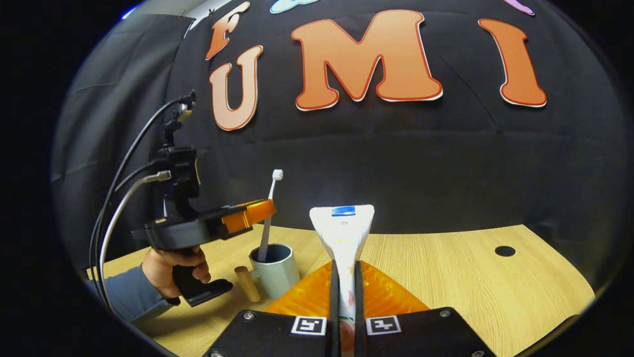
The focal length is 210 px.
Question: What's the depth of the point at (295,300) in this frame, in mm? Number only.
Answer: 85

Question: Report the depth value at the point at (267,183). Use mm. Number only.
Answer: 625

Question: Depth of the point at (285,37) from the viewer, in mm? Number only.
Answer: 458

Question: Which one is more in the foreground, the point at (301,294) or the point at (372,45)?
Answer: point at (301,294)

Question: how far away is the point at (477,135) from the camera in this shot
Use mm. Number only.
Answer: 324

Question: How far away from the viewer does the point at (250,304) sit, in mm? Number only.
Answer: 295

